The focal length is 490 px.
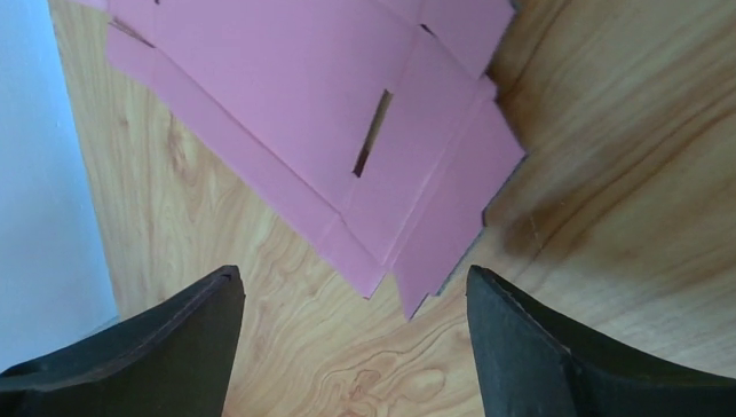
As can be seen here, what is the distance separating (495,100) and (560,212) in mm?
35

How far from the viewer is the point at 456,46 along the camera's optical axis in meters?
0.125

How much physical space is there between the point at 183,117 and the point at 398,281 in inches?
5.45

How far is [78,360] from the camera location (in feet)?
0.246

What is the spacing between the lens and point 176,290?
46.3cm

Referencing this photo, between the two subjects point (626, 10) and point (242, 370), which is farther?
point (242, 370)

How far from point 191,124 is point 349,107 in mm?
108

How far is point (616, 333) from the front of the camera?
138 mm

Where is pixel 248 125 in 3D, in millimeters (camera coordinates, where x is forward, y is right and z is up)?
(205, -50, 35)

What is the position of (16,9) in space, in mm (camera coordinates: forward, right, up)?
(347, -253, 143)

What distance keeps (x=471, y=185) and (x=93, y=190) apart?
0.489 metres

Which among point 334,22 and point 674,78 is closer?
point 674,78

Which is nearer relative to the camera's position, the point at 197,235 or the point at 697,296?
the point at 697,296

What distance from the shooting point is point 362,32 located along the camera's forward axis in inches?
5.65

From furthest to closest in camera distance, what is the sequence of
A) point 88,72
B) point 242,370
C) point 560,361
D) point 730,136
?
point 242,370
point 88,72
point 730,136
point 560,361

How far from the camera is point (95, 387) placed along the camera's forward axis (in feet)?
0.210

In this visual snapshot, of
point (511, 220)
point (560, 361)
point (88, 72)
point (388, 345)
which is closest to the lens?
point (560, 361)

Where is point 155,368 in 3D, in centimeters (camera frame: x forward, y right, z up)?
(8.2, -3.7, -2.7)

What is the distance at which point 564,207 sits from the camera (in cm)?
13.1

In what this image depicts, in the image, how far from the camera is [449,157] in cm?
14.0

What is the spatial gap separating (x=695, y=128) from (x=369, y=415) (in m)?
0.239

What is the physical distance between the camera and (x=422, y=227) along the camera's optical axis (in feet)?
0.506

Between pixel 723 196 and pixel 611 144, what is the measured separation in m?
0.024
